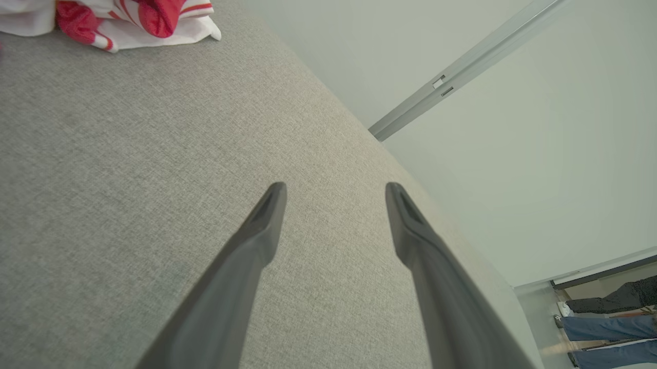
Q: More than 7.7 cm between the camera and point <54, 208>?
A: yes
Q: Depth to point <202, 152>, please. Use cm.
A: Looks like 18.4 cm.
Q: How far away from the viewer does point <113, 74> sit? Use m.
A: About 0.166 m.
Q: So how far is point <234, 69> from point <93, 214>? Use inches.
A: 7.3 in
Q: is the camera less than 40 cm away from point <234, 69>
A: yes
